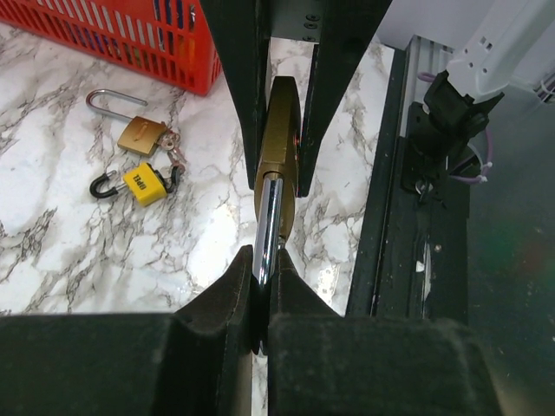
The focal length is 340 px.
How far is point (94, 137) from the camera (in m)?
0.466
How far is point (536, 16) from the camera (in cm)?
33.2
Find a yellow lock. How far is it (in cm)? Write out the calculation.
Position in the image: (145, 184)
Endpoints: (135, 168), (156, 199)
Size in pixels = sqrt((156 - 135)^2 + (199 - 168)^2) = 37 px
Actual size: about 4.6 cm
Distance from the camera = focal length * actual size / size in pixels = 340 * 4.6 / 37 = 42.3 cm
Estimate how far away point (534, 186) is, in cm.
57.5
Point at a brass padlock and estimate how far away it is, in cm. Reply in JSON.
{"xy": [141, 136], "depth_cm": 46.3}
